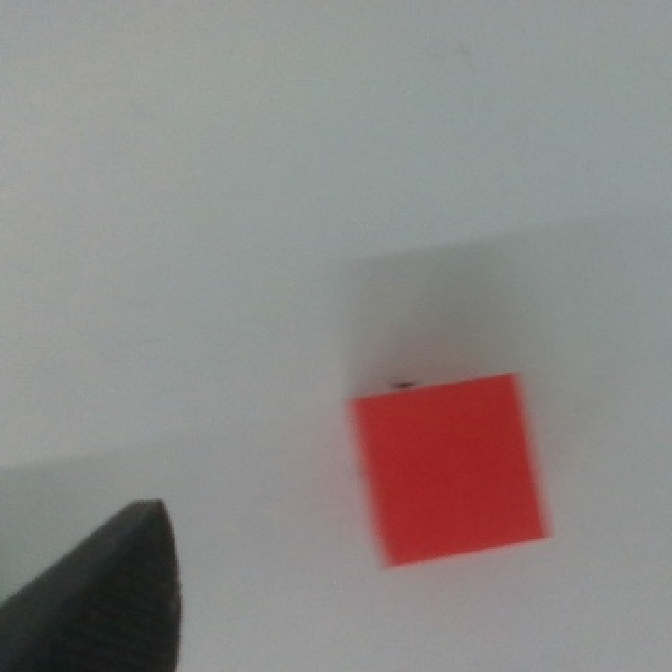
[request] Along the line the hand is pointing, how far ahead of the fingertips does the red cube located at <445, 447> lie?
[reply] ~11.7 centimeters.
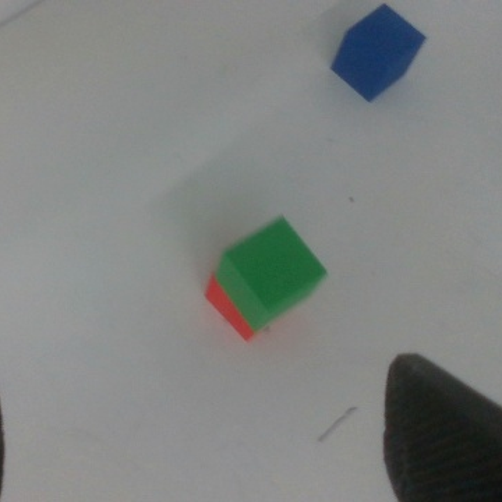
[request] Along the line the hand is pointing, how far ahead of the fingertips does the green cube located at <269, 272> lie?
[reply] ~26.7 centimeters.
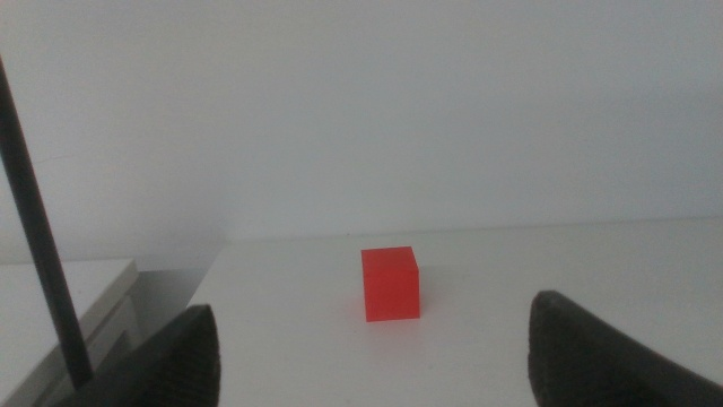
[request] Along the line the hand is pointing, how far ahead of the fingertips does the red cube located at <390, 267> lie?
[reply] ~31.4 centimeters.
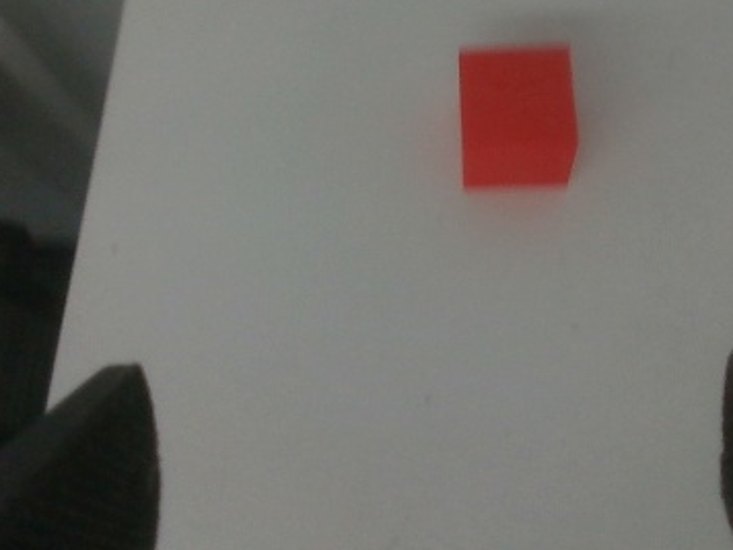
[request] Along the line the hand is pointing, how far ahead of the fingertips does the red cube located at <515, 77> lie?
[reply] ~30.8 centimeters.
